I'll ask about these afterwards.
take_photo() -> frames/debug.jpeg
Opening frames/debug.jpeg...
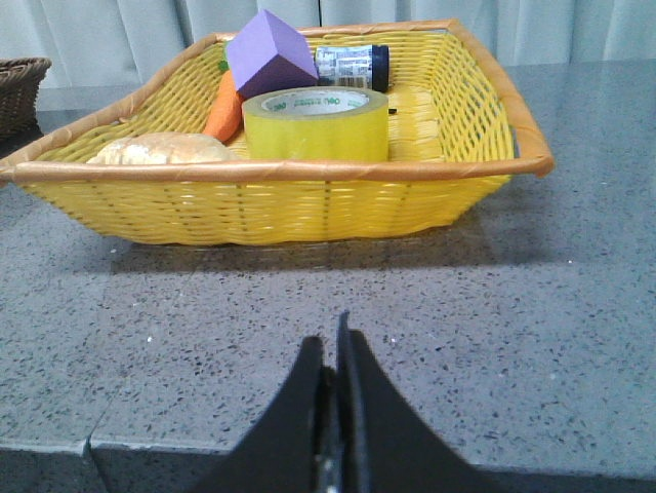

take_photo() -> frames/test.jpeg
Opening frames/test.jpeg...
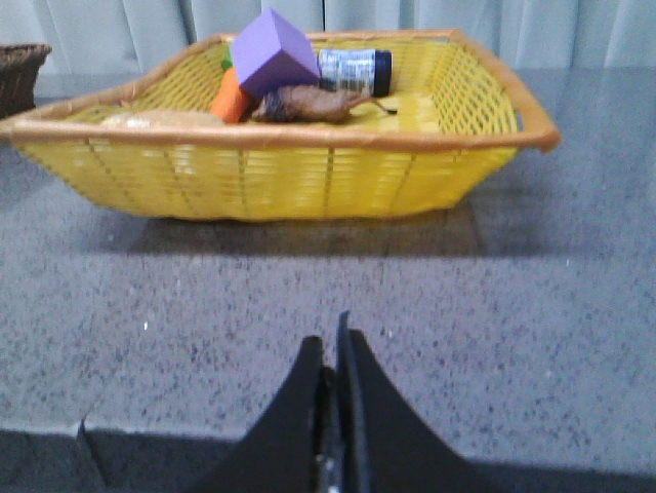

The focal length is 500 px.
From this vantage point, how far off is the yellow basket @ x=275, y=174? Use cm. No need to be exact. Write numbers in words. twenty-six centimetres
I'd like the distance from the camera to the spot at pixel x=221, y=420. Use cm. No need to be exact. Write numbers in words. nineteen centimetres
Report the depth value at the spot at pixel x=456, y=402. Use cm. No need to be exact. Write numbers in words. twenty centimetres
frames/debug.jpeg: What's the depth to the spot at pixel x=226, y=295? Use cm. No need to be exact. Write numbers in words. twenty-seven centimetres
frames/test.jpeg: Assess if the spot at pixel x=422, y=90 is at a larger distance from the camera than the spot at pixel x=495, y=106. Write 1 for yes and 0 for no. 1
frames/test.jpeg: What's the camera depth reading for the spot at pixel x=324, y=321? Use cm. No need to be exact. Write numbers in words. twenty-four centimetres
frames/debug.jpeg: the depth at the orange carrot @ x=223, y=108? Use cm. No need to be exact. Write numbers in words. forty-seven centimetres
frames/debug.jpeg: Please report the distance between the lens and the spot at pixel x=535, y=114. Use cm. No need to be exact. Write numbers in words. fifty centimetres
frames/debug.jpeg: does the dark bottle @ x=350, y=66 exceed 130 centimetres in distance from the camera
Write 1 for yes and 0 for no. 0
